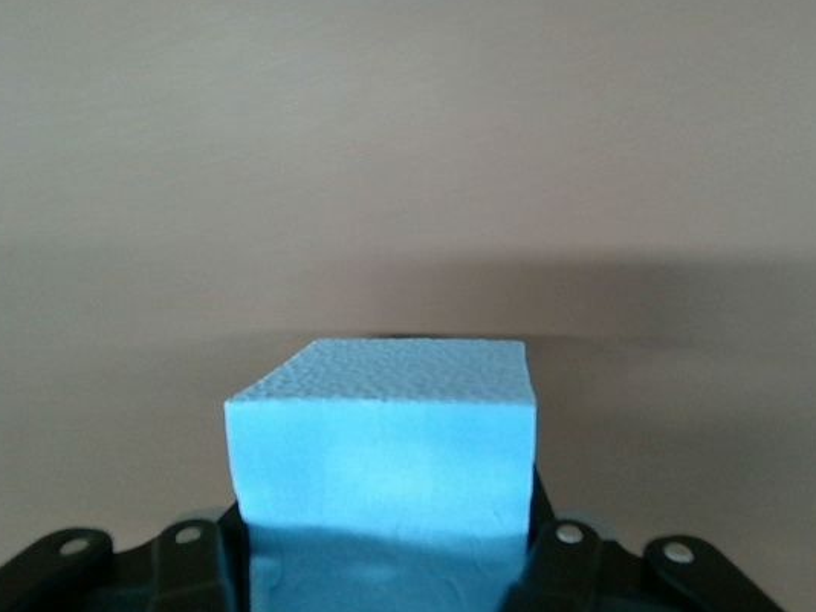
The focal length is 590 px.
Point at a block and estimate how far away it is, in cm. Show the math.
Pixel: (381, 455)
Endpoints: (234, 482), (531, 482)
Apparent span = 531 - 234 = 297 px
Physical span ≈ 5.5 cm
Depth = focal length * physical span / apparent span = 590 * 5.5 / 297 = 10.9 cm
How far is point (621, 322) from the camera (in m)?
0.198
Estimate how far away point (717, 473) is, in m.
0.203
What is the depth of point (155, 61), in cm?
19.6
